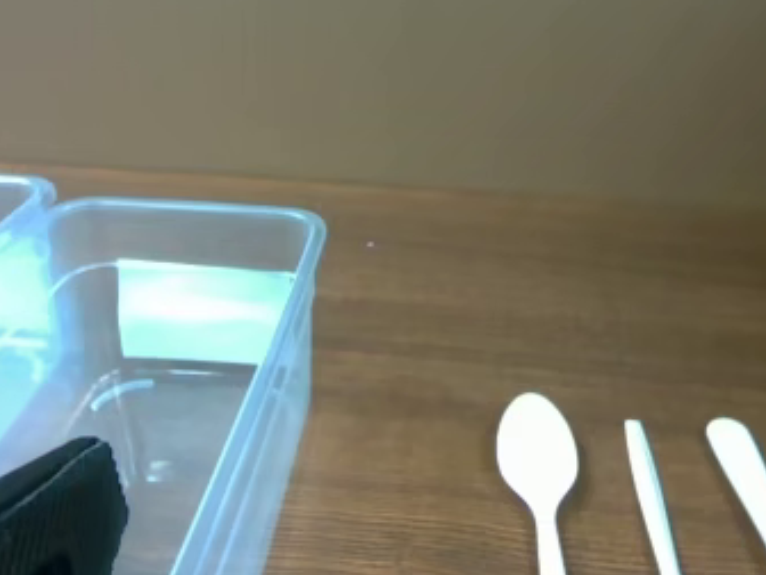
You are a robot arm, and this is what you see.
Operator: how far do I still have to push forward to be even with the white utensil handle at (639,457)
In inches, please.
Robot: 8.1
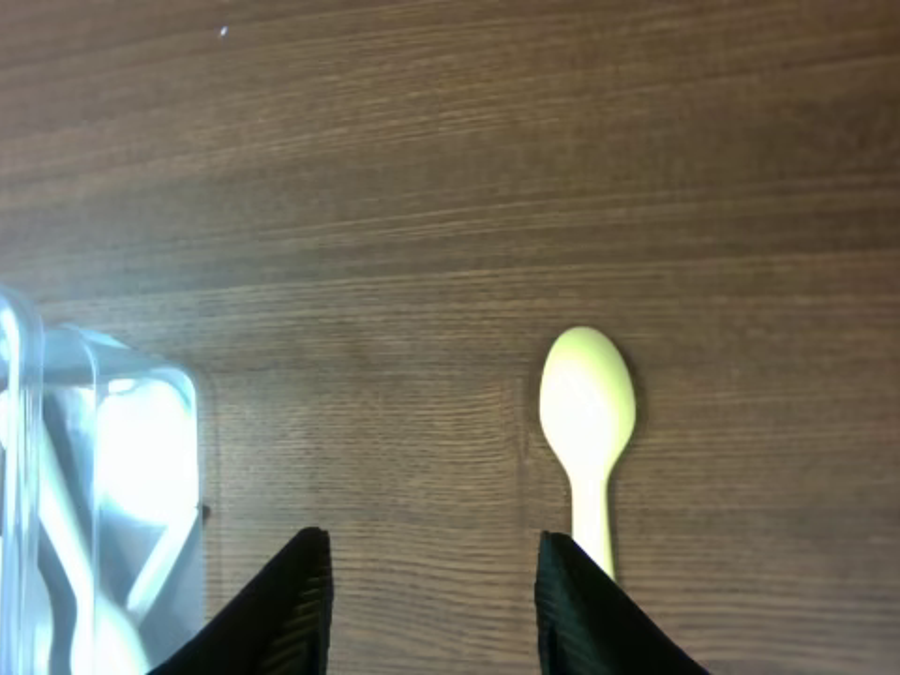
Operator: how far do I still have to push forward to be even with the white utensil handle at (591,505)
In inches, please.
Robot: 4.0
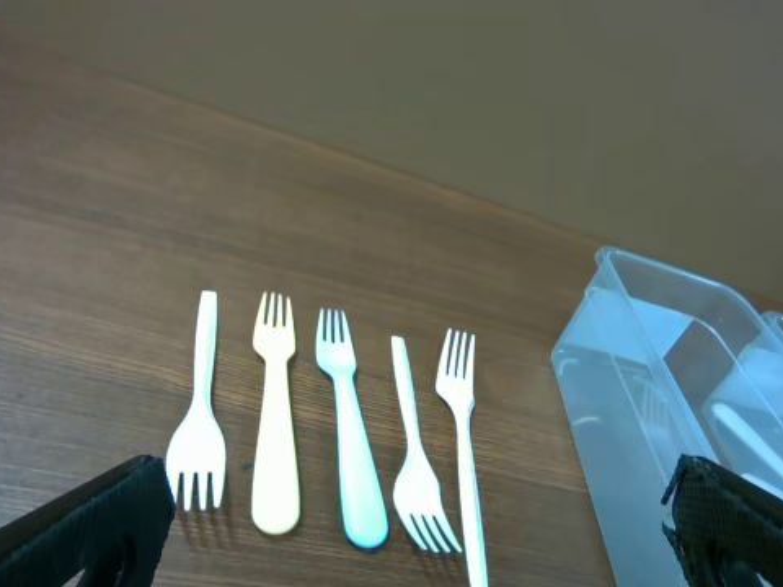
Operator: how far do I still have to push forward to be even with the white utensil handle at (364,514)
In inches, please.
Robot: 4.5
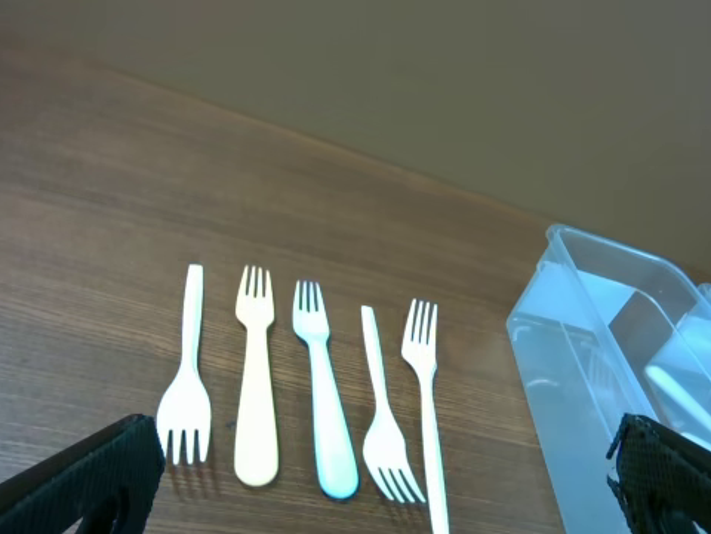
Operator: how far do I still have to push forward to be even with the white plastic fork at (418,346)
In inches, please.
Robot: 8.9
